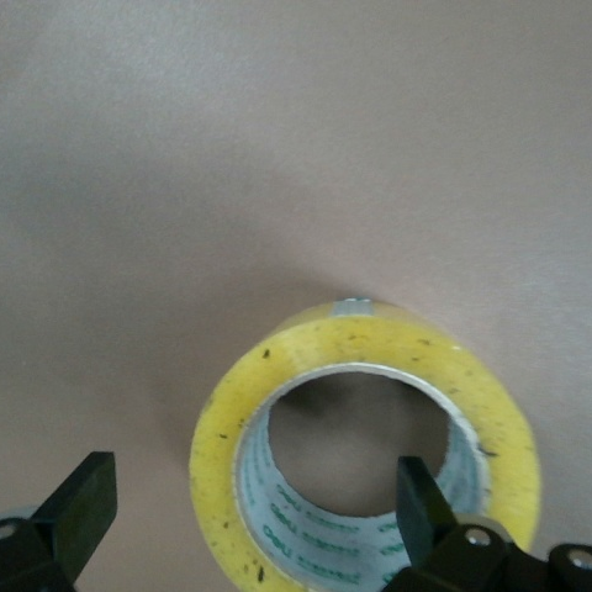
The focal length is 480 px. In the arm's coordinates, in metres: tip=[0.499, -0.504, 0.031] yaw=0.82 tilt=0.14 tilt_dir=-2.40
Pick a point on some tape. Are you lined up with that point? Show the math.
Tape: at (274, 542)
Where the gripper would land: (257, 482)
Offset right in the picture: about 0.006 m
Offset up in the picture: about -0.019 m
Picture right, in the arm's axes = (cos(yaw), sin(yaw)) = (cos(0.82), sin(0.82)) = (0.682, 0.731)
Picture up, in the arm's axes = (-sin(yaw), cos(yaw)) = (-0.731, 0.682)
Move = offset right * picture right + offset up * picture up = 0.006 * (0.682, 0.731) + (-0.019) * (-0.731, 0.682) = (0.018, -0.009) m
New position = tip + move = (0.499, -0.504) + (0.018, -0.009) = (0.517, -0.513) m
Length of the move = sqrt(0.018^2 + (-0.009)^2) = 0.02012 m
Lined up (within 0.02 m)? 0.02012 >= 0.02, so no
